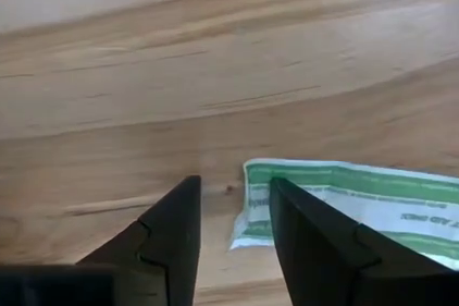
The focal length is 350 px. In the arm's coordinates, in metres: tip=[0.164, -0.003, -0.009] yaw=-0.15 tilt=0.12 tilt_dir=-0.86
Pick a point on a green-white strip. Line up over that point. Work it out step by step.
Green-white strip: pixel (391, 185)
Where the gripper would land: (234, 194)
Error right in the image ≈ 0.047 m
Error up in the image ≈ 0.004 m
Image right, in the arm's axes = (cos(yaw), sin(yaw)) = (cos(-0.15), sin(-0.15)) = (0.989, -0.149)
Image up, in the arm's axes = (-sin(yaw), cos(yaw)) = (0.149, 0.989)
Move = error right × image right + error up × image up = 0.047 × (0.989, -0.149) + 0.004 × (0.149, 0.989) = (0.047, -0.003) m
New position = tip + move = (0.164, -0.003) + (0.047, -0.003) = (0.211, -0.006) m
Length of the move = √(0.047² + (-0.003)²) = 0.047 m
Lined up before moving (within 0.02 m)? 0.047 ≥ 0.02, so no
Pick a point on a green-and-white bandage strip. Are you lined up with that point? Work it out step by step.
Green-and-white bandage strip: pixel (458, 219)
Where the gripper would land: (234, 194)
Error right in the image ≈ 0.072 m
Error up in the image ≈ -0.009 m
Image right, in the arm's axes = (cos(yaw), sin(yaw)) = (cos(-0.15), sin(-0.15)) = (0.989, -0.149)
Image up, in the arm's axes = (-sin(yaw), cos(yaw)) = (0.149, 0.989)
Move = error right × image right + error up × image up = 0.072 × (0.989, -0.149) + (-0.009) × (0.149, 0.989) = (0.070, -0.020) m
New position = tip + move = (0.164, -0.003) + (0.070, -0.020) = (0.234, -0.023) m
Length of the move = √(0.070² + (-0.020)²) = 0.073 m
Lined up (within 0.02 m)? 0.073 ≥ 0.02, so no
